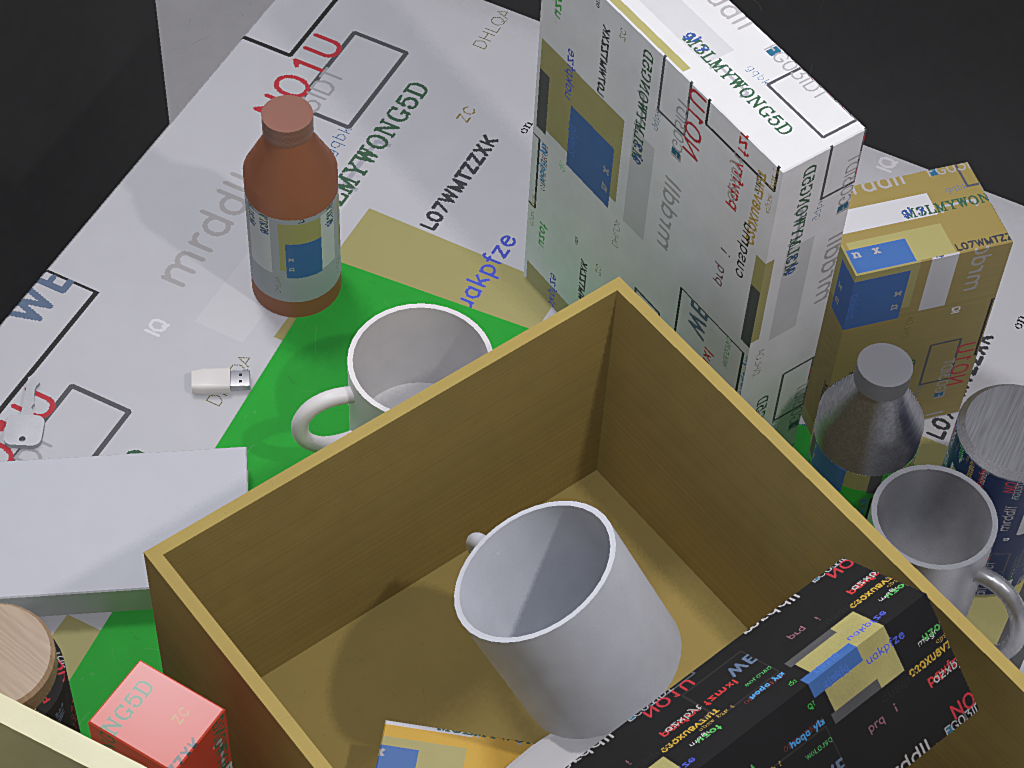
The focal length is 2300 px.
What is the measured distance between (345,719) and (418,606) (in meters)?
0.08

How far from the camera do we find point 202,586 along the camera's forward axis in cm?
116.6

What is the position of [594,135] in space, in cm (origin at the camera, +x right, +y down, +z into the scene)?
(4.6, -14.0, 129.2)

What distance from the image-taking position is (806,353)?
1.30m

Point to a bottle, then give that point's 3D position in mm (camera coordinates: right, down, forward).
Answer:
(292, 212), at (-129, -101, 1355)

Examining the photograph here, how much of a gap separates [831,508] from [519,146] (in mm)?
459

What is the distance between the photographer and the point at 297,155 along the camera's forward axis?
4.387 feet

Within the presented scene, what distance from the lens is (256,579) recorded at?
47.10 inches

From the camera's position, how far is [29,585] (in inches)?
50.41

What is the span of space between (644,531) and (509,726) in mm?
152

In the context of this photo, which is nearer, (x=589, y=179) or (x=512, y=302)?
(x=589, y=179)

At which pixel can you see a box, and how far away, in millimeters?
(691,183), 1224 millimeters

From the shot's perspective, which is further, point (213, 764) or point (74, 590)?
point (74, 590)

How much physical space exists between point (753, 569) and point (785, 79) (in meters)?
0.27

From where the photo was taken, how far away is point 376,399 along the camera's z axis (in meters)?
1.39

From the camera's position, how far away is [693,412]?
1231mm

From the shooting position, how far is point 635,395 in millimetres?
1278

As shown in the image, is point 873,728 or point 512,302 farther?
point 512,302

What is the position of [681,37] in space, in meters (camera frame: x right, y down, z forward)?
(0.088, -0.180, 1.195)
